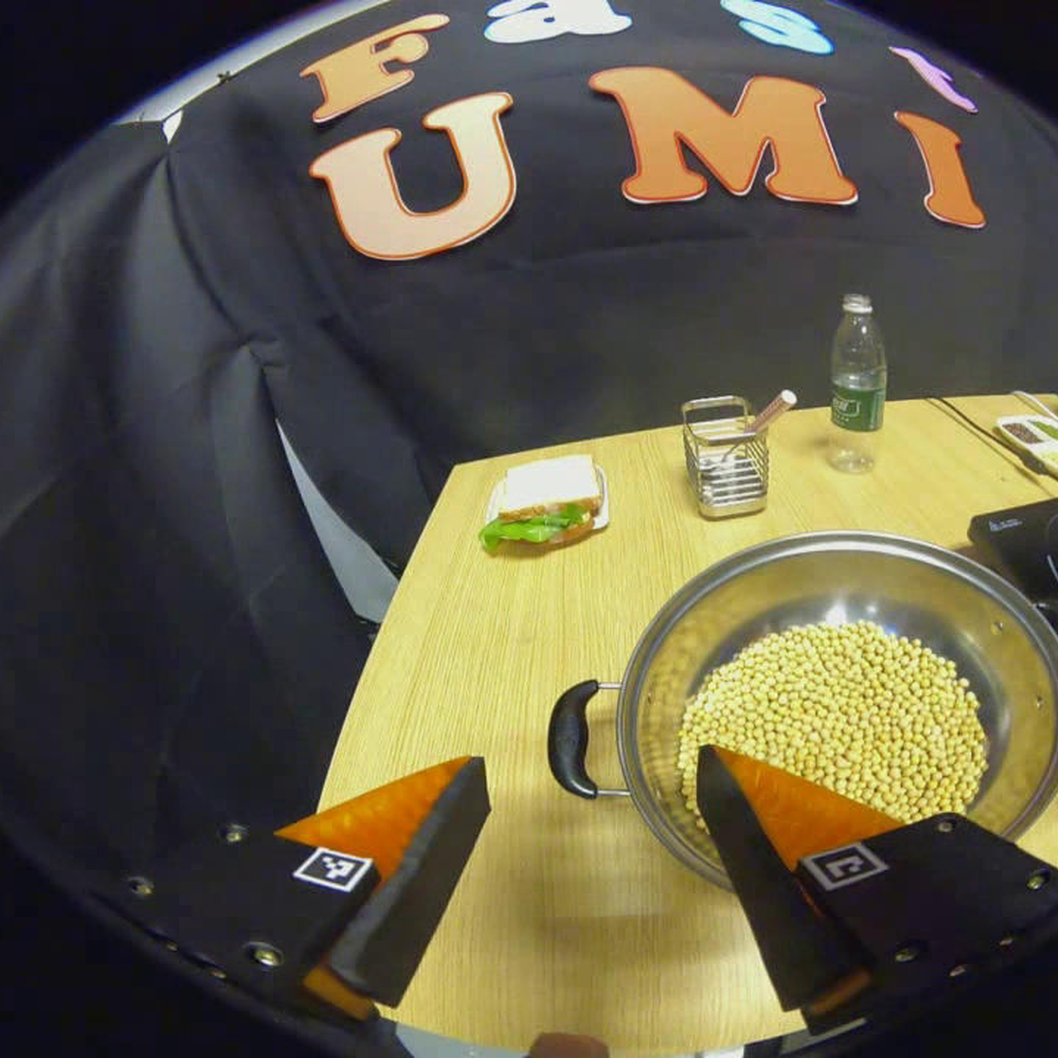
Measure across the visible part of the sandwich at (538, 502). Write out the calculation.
Physical span ≈ 10.8 cm
Edges: (491, 511), (601, 492)
Apparent span = √((601 - 491)² + (511 - 492)²) = 112 px
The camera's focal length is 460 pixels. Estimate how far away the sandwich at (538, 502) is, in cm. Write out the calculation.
Distance = focal length × physical span / apparent span = 460 × 10.8 / 112 = 44.4 cm
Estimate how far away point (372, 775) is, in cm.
26.7
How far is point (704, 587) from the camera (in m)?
0.28
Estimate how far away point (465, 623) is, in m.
0.39
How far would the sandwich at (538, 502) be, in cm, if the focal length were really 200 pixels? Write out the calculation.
Distance = focal length × physical span / apparent span = 200 × 10.8 / 112 = 19.3 cm
